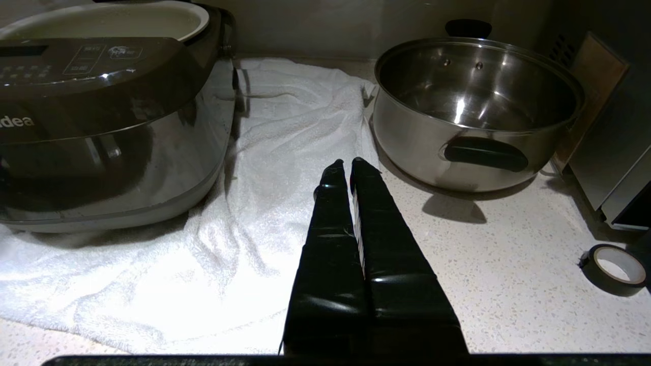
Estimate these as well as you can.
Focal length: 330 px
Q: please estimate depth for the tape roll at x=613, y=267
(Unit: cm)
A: 29.1 cm
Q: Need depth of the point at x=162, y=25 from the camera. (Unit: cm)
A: 45.0 cm
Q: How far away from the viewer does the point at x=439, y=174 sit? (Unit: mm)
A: 345 mm
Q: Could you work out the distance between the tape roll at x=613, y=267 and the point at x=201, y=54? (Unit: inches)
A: 16.8 in
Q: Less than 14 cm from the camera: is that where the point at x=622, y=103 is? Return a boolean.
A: False
